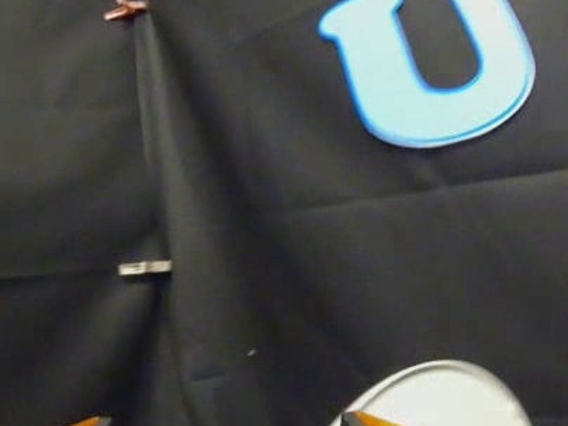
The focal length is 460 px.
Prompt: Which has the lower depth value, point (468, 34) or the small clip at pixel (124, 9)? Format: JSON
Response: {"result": "point (468, 34)"}

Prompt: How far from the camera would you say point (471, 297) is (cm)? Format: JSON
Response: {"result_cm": 63.2}

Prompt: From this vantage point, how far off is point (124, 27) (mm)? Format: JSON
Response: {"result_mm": 1089}

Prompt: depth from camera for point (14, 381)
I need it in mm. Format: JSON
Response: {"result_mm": 726}

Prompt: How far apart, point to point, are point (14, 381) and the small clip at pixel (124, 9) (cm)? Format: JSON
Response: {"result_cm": 109.5}

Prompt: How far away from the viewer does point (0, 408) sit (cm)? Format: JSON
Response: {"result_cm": 68.9}

